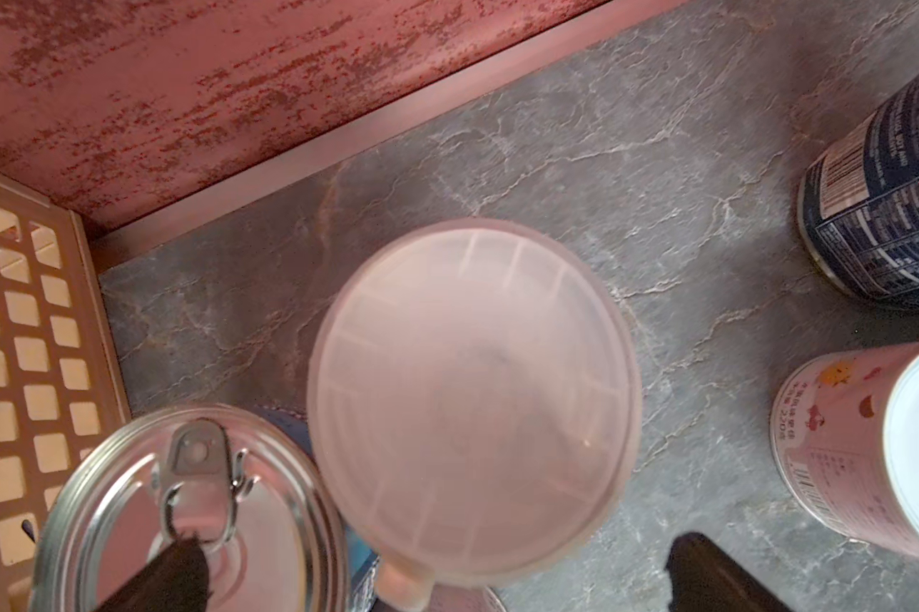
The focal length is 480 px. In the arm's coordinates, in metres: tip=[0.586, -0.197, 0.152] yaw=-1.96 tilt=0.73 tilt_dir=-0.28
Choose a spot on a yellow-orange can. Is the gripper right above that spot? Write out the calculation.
Yellow-orange can: pixel (473, 404)
Going straight down, the gripper lands at: (437, 559)
Gap right in the picture: about 0.008 m
Gap up in the picture: about 0.028 m
Picture right, in the arm's axes = (cos(yaw), sin(yaw)) = (cos(-1.96), sin(-1.96)) = (-0.379, -0.925)
Picture up, in the arm's axes = (-sin(yaw), cos(yaw)) = (0.925, -0.379)
Move = gap right * picture right + gap up * picture up = 0.008 * (-0.379, -0.925) + 0.028 * (0.925, -0.379) = (0.023, -0.018) m
Goal = tip + move = (0.586, -0.197) + (0.023, -0.018) = (0.609, -0.215) m
Distance to move = sqrt(0.023^2 + (-0.018)^2) = 0.029 m
Lined up (within 0.02 m)? 0.029 >= 0.02, so no
